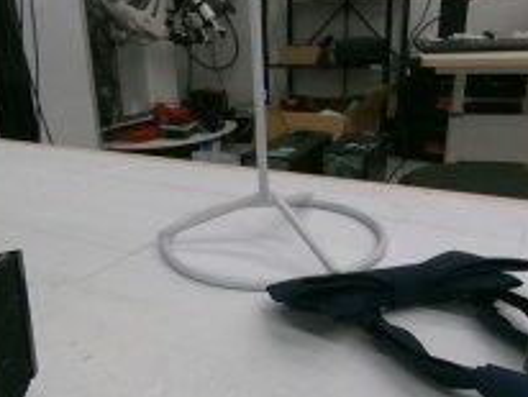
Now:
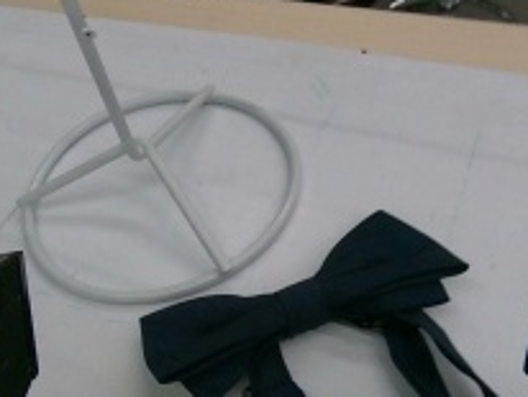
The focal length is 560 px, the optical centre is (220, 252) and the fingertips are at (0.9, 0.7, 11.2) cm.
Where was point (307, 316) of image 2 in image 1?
[410, 285]
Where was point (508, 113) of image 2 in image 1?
out of view
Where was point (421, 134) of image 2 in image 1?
[480, 227]
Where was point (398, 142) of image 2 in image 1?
[462, 230]
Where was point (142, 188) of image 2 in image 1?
[257, 239]
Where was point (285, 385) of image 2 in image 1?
[395, 327]
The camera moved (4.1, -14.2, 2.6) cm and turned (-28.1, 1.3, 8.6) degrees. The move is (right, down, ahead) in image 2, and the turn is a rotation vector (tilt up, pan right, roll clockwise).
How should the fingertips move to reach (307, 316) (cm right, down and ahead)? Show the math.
Same point in image 1: (410, 285)
Lens distortion: small
Corrected for the turn = (410, 285) rotated by (28.1, -1.3, -8.6) degrees = (397, -37)
Disparity in y = -37 - 316 = -353 px
Pixels from centre = -37 - 252 = -289 px
Depth = (focal length * move down - pixels from centre * move ahead) / disparity = (560 * (-14.2) - (-289) * 2.6) / (-353) = (-7952 - (-751.4)) / (-353) = -7200.6 / (-353) = 20.4 cm
Right of the camera = (x - centre x) * depth / focal length = (307 - 220) * 20.4 / 560 = 3.2 cm
Down from the camera = (y - centre y) * depth / focal length = (316 - 252) * 20.4 / 560 = 2.3 cm
Offset = (right, down, depth) - fingertips = (3.2, 2.3, 20.4) - (0.9, 0.7, 11.2) = (2.3, 1.6, 9.2) cm
Between the fingers? no
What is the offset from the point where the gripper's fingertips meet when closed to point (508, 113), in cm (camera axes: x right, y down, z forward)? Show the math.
Same point in image 1: out of view, so can't triangulate
Depth by eye ≈ 27.2 cm
Right of the camera = (x - centre x) * depth / focal length = (508 - 220) * 27.2 / 560 = 14.0 cm
Down from the camera = (y - centre y) * depth / focal length = (113 - 252) * 27.2 / 560 = -6.8 cm
Offset = (right, down, depth) - fingertips = (14.0, -6.8, 27.2) - (0.9, 0.7, 11.2) = (13.1, -7.5, 16.0) cm
Between the fingers? no
